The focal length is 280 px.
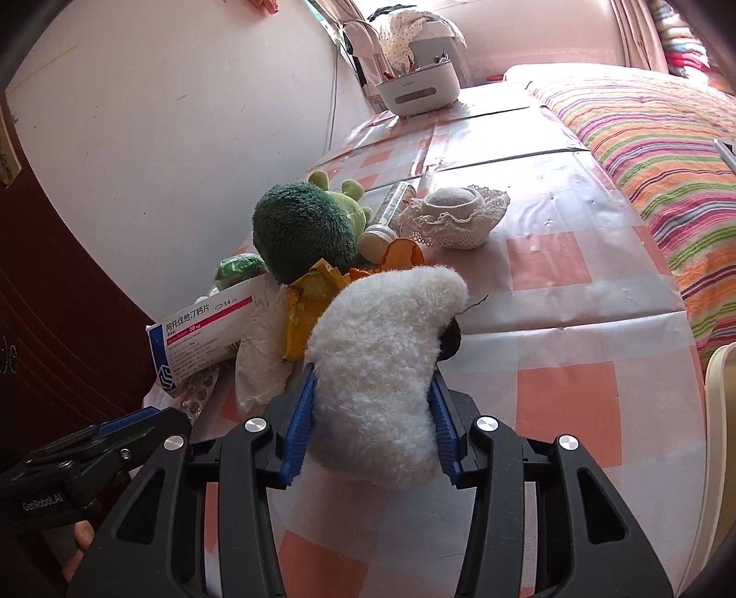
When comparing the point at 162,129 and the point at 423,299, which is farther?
the point at 162,129

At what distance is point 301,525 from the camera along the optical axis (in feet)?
0.392

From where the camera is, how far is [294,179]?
857 millimetres

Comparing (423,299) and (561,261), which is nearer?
(423,299)

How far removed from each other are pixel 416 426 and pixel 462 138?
434mm

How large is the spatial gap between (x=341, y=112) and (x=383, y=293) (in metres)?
1.315

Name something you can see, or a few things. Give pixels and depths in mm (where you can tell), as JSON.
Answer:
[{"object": "box", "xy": [207, 331], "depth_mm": 220}, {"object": "small bottle", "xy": [387, 221], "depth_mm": 239}, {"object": "white fluffy plush toy", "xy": [382, 359], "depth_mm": 97}, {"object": "lace-trimmed pincushion", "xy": [456, 212]}]

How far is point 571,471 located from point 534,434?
0.063m

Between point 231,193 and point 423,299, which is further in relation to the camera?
point 231,193

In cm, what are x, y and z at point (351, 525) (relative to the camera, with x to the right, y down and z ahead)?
(-0.9, 11.4, 11.2)

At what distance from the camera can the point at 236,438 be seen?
0.224ft

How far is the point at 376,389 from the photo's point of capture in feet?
0.303

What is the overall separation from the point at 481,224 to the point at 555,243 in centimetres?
6.2

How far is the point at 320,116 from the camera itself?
96.6 centimetres

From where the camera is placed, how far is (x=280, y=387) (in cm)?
17.9

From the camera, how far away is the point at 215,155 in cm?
59.7

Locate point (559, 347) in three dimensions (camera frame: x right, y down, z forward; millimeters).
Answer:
(102, 24, 127)

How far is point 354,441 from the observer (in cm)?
8.8
